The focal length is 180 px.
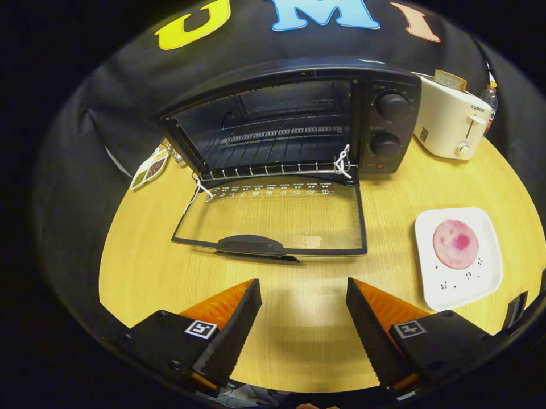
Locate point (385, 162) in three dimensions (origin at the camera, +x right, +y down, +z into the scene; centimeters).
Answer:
(15.1, -6.9, 21.0)

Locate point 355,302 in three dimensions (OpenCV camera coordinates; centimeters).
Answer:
(5.7, 8.4, 10.7)

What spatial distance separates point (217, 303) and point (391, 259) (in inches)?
7.51

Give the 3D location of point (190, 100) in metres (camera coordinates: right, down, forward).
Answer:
(-0.108, -0.142, 0.169)

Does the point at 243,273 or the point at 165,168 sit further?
the point at 165,168

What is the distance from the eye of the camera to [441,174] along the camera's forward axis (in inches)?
8.80

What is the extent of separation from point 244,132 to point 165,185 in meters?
0.248

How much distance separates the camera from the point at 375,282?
0.163 meters

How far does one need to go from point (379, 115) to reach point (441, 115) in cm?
17.2

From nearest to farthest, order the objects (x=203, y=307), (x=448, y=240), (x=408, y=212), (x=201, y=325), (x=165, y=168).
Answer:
(x=201, y=325) → (x=203, y=307) → (x=448, y=240) → (x=408, y=212) → (x=165, y=168)

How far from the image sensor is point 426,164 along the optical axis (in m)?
0.246

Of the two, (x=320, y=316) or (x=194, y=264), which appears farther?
(x=194, y=264)

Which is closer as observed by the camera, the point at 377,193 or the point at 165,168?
the point at 377,193

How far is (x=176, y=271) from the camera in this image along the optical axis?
9.35 inches

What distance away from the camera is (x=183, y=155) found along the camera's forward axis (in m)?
0.260

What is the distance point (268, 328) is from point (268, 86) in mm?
295

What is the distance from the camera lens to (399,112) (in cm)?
13.0

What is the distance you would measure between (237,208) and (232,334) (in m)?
0.226

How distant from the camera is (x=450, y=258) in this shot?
13.6 cm

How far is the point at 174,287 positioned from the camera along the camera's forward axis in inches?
8.64

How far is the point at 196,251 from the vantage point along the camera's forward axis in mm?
252

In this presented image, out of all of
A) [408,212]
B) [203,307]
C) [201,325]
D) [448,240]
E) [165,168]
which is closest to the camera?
[201,325]

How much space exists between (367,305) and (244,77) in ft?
0.832
